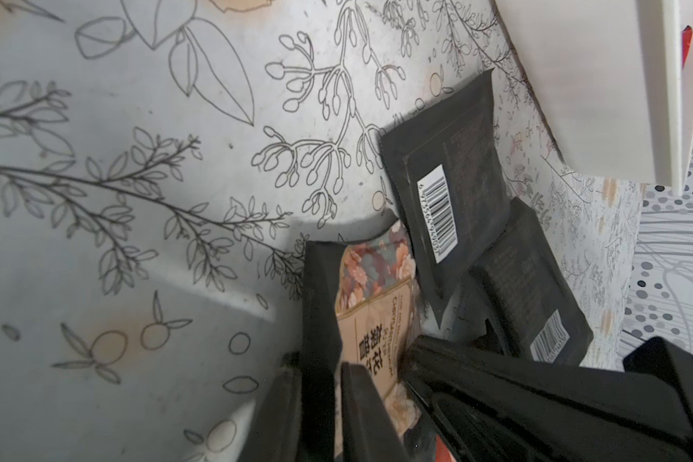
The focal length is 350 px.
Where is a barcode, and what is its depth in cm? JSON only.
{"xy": [438, 178], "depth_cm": 14.4}
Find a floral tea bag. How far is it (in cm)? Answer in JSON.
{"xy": [373, 300], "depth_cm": 11.6}
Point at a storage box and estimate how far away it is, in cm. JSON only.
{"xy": [595, 30], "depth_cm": 15.0}
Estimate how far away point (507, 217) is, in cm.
18.7
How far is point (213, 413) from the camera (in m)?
0.090
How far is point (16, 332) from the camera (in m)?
0.063
